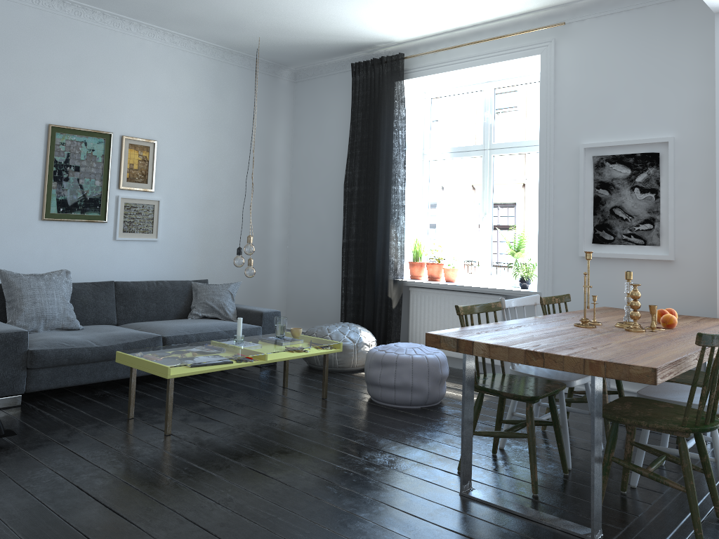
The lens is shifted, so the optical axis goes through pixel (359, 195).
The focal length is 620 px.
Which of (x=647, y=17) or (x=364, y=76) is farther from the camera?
(x=364, y=76)

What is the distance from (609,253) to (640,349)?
2197 millimetres

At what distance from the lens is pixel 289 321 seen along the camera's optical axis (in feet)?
23.2

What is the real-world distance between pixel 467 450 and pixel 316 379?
236cm

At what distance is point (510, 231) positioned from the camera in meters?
5.84

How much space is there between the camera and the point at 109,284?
5219 millimetres

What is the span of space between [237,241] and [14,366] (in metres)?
2.93

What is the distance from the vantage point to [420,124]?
657 cm

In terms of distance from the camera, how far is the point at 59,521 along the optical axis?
7.93 ft

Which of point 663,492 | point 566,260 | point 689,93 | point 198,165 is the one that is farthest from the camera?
point 198,165

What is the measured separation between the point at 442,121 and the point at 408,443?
3.72 m

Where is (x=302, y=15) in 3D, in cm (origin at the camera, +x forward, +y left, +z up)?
(546, 50, 159)

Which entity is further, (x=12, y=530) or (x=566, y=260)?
(x=566, y=260)

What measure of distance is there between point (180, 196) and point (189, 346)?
5562 mm

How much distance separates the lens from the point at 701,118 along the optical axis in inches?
172

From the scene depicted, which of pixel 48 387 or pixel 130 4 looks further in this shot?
pixel 130 4

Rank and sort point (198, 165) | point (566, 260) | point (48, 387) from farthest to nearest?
point (198, 165) > point (566, 260) > point (48, 387)

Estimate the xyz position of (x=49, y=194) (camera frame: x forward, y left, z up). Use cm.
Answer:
(522, 262, 1)

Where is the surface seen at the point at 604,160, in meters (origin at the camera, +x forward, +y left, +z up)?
(4.80, -1.90, 0.28)

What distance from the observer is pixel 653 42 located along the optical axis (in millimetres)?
4630

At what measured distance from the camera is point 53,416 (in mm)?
3773

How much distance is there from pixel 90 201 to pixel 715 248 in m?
5.00

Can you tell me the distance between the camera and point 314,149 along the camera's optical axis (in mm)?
7013
